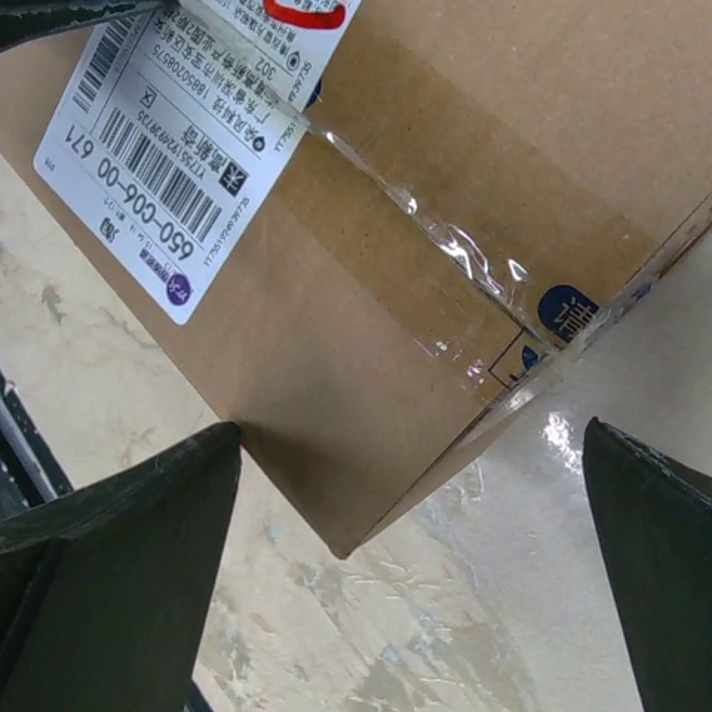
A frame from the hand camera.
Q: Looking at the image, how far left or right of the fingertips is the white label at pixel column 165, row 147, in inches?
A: left: 2.4
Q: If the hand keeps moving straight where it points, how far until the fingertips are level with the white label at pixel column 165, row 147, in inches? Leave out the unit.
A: 2.1
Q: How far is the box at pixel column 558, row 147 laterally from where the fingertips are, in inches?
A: right: 1.1
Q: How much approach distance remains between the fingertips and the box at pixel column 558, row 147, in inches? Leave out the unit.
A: 0.6
